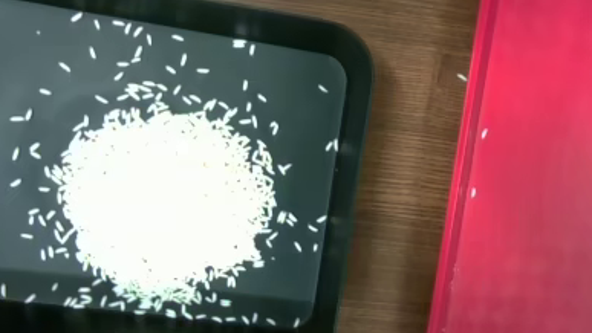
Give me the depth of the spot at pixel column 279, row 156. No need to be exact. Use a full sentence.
The depth of the spot at pixel column 279, row 156 is 29 centimeters.
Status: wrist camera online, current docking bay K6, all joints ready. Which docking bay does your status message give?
My status message gives docking bay K6.
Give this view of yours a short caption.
Spilled grains around a bright white pile
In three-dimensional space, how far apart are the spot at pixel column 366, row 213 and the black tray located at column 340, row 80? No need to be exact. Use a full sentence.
The vector from the spot at pixel column 366, row 213 to the black tray located at column 340, row 80 has a length of 8 centimeters.
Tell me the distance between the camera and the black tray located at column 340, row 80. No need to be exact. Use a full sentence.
In camera coordinates, the black tray located at column 340, row 80 has a depth of 29 centimeters.
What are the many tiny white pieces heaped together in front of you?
They look like grains of uncooked white rice.
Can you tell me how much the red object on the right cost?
No, the photo can't show its price.
